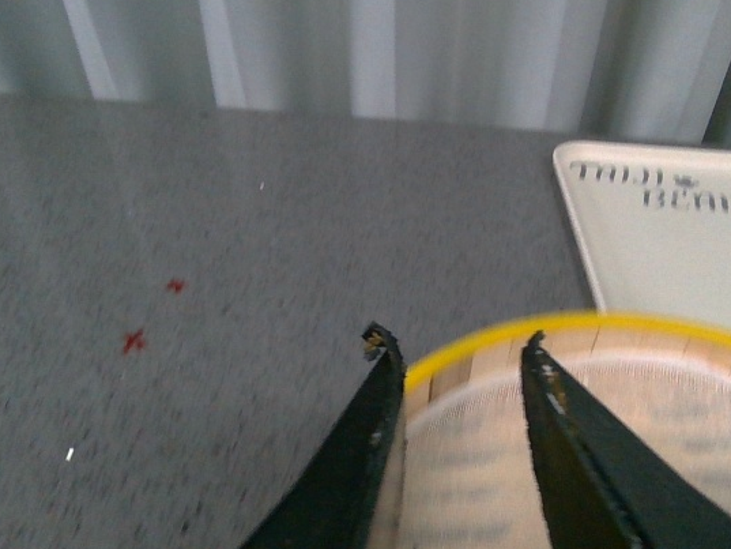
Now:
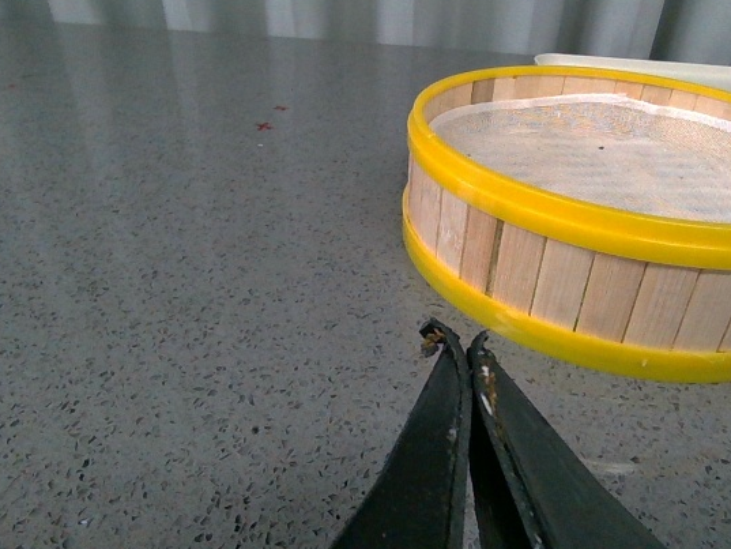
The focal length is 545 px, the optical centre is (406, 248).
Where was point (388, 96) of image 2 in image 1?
[342, 238]
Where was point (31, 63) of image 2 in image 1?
out of view
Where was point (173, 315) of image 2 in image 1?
out of view
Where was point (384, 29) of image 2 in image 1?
[359, 98]
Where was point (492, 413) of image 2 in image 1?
on the gripper
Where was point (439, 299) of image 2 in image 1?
out of view
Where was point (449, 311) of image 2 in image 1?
out of view
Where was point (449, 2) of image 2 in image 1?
[443, 62]
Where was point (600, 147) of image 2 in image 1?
hidden
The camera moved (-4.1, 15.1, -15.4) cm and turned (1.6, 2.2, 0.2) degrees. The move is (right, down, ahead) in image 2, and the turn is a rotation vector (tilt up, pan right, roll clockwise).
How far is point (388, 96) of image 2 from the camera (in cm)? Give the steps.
Match in image 1: (342, 238)
Lens distortion: small
With the camera's turn undone = (342, 238) rotated by (-1.6, -2.2, -0.2) degrees = (321, 253)
Parallax in y = 253 - 96 = 157 px
Pixels from centre = 253 - 248 = 5 px
Depth = (focal length * move down - pixels from centre * move ahead) / parallax = (545 * 15.1 - 5 * (-15.4)) / 157 = (8229.5 - (-77)) / 157 = 8306.5 / 157 = 52.9 cm
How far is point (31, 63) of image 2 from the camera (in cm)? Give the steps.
Match in image 1: out of view, so can't triangulate
Depth by eye ~ 56.3 cm
